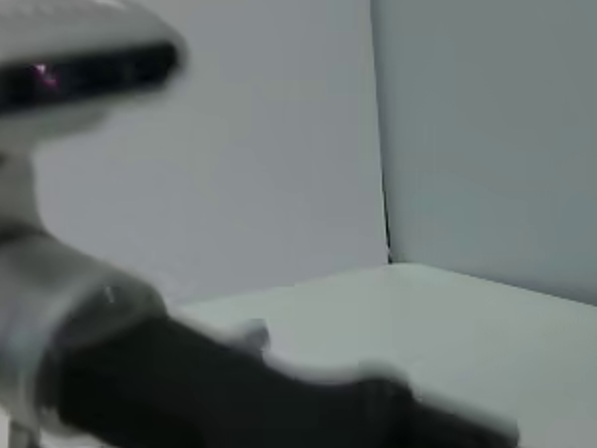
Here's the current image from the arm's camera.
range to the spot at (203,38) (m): 0.886
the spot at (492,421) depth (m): 0.594
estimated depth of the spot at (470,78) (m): 0.870
